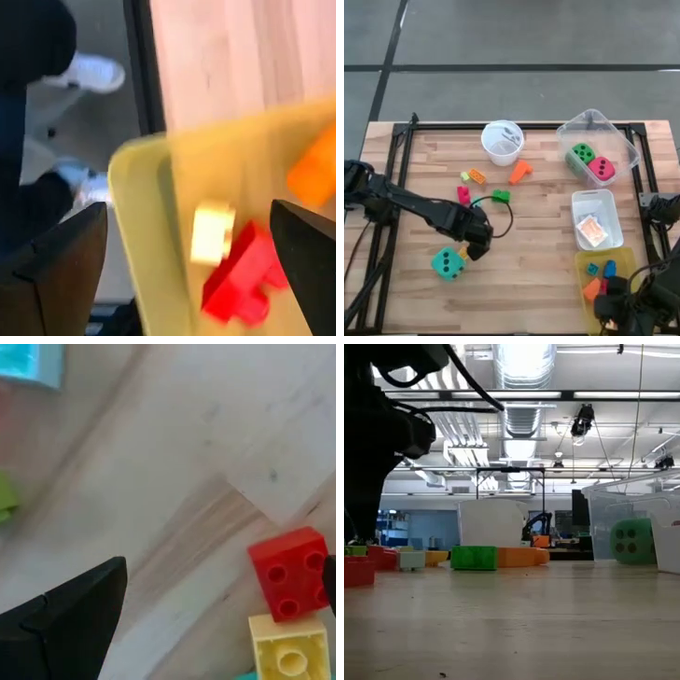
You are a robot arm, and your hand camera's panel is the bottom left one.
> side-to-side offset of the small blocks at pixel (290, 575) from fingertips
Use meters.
Right by 0.028 meters
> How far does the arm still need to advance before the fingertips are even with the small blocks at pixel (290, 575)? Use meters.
About 0.015 meters
